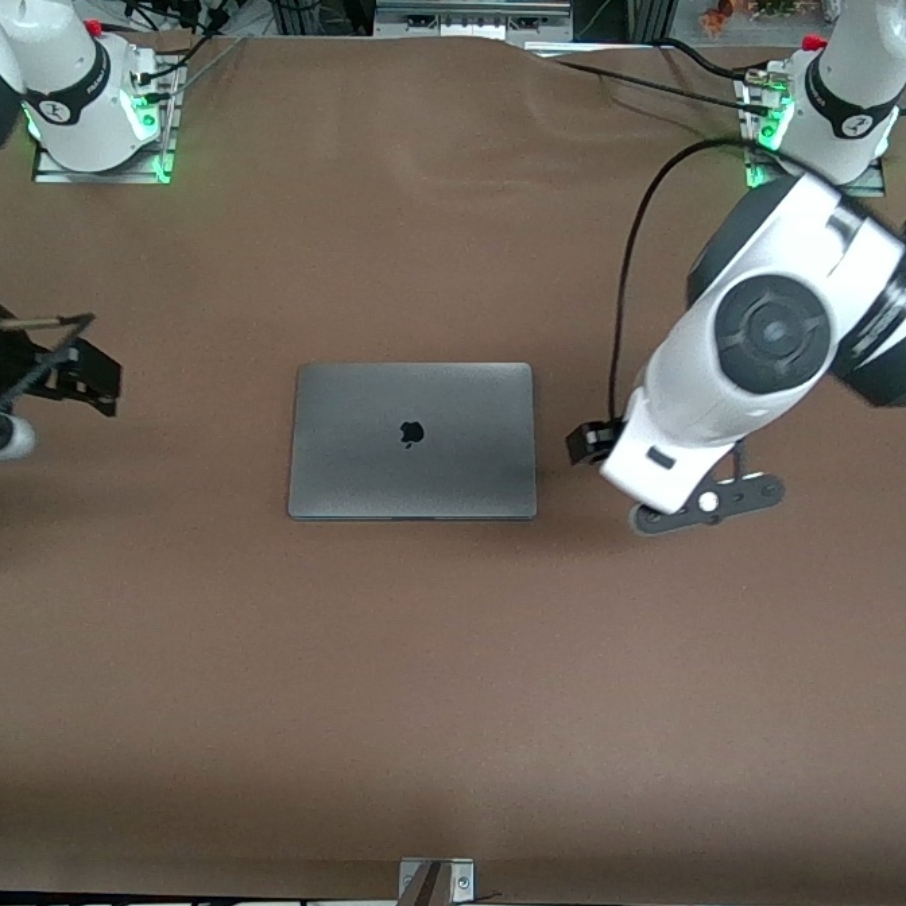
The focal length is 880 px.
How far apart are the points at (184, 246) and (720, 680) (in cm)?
90.5
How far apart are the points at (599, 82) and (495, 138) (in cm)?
18.3
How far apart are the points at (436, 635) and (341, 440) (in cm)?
27.1
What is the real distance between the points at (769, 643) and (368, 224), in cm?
76.0
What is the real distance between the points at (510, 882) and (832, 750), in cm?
39.6
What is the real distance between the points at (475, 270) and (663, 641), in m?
0.552
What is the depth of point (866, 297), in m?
0.533
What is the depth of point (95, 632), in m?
1.046
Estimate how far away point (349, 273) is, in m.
1.205
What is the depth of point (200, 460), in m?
1.118
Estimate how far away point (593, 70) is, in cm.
128.6
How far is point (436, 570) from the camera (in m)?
1.072
